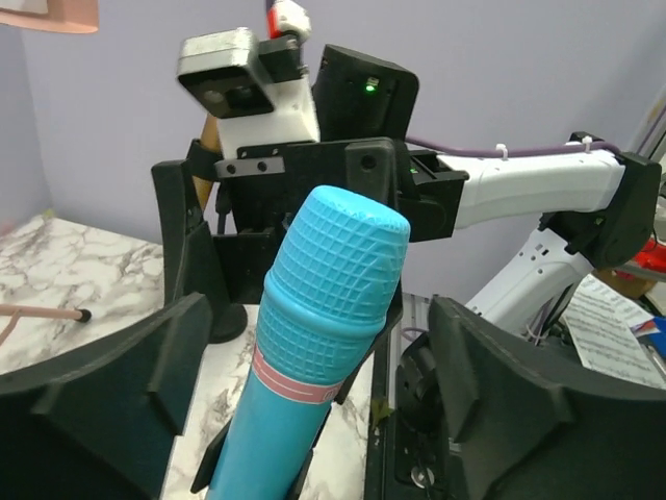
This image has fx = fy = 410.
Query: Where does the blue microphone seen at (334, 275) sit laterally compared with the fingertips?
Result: right: 0.6 cm
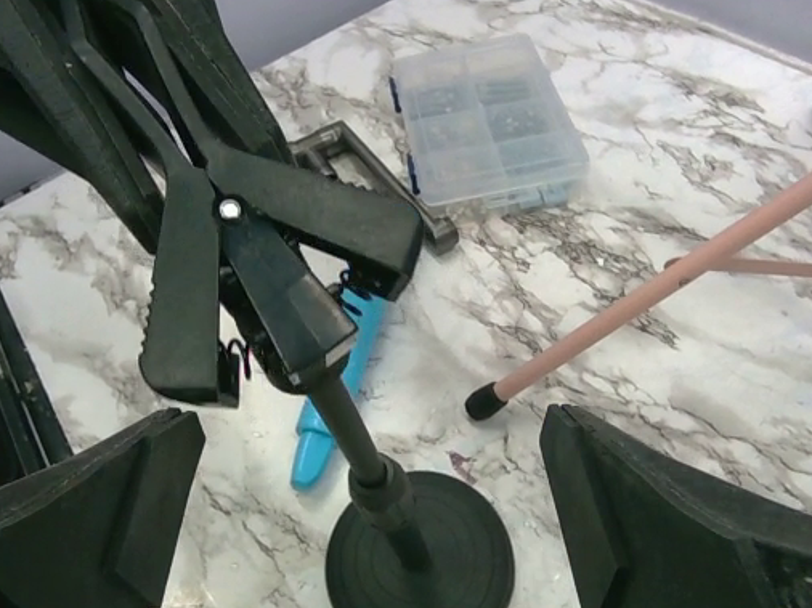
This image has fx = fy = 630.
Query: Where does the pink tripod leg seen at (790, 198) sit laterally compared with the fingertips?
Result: right: 19.4 cm
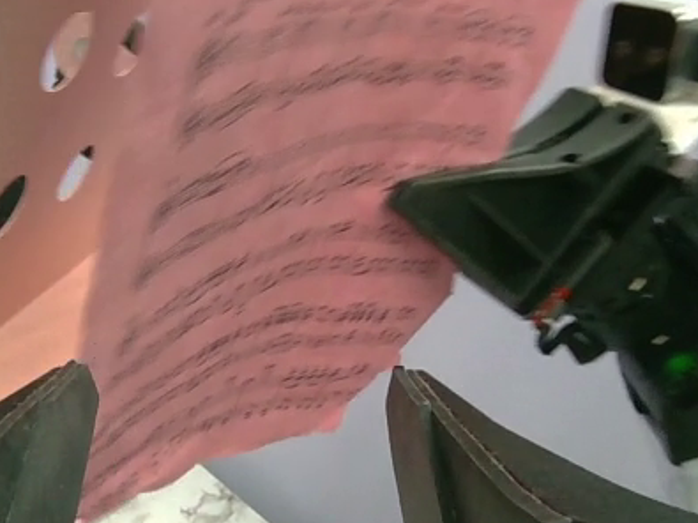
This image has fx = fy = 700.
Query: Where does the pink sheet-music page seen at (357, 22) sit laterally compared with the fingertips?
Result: right: 3.3 cm
